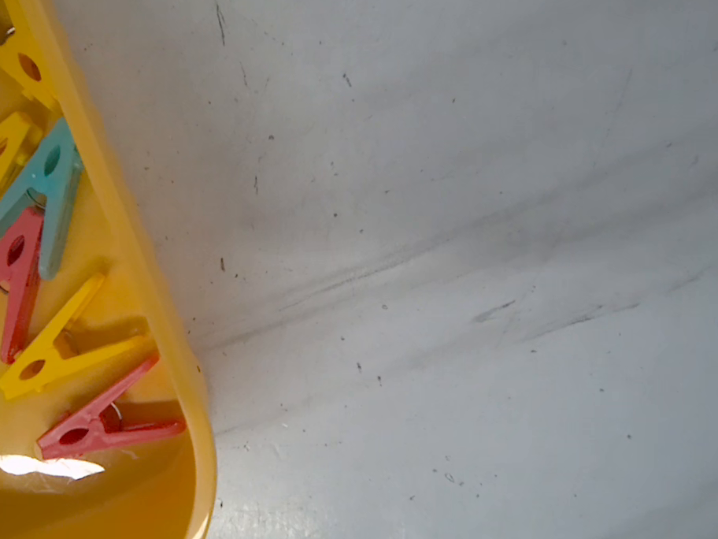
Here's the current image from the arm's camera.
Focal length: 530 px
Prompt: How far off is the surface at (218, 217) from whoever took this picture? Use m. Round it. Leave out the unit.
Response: 0.20

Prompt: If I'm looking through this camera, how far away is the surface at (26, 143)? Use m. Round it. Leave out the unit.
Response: 0.18

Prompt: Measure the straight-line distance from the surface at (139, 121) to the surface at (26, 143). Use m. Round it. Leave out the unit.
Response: 0.04

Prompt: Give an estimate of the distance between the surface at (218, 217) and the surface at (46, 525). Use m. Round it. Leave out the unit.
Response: 0.14

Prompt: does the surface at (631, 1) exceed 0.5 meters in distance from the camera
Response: No

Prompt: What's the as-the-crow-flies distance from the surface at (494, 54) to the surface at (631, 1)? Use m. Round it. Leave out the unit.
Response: 0.05

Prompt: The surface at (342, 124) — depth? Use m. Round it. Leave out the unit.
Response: 0.20

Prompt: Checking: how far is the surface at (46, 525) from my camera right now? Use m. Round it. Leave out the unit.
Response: 0.19

